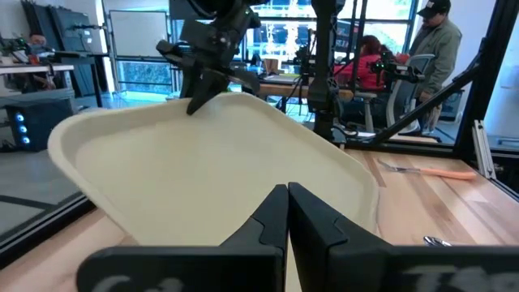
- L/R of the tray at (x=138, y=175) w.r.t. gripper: Left.
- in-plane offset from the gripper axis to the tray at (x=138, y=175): Left: 14.2 cm / down: 6.6 cm.
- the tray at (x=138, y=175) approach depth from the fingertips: 15.4 cm.
